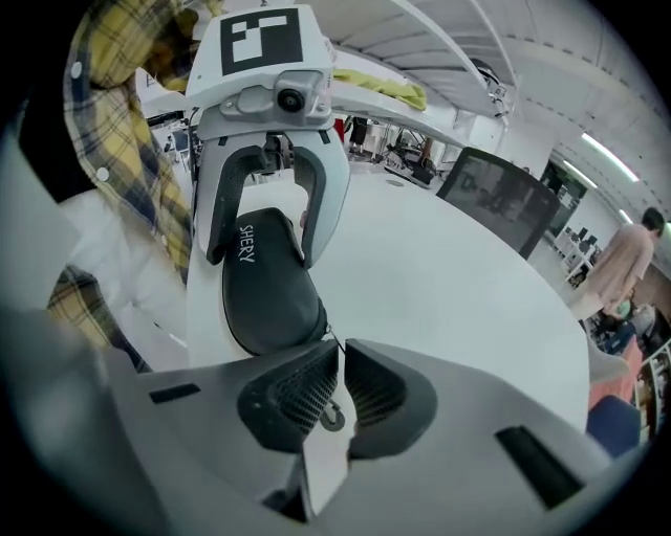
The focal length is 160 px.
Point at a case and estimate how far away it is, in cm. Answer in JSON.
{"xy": [263, 283], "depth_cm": 9.3}
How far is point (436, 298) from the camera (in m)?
0.178
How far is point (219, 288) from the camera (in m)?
0.157
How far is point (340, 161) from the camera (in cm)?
11.0
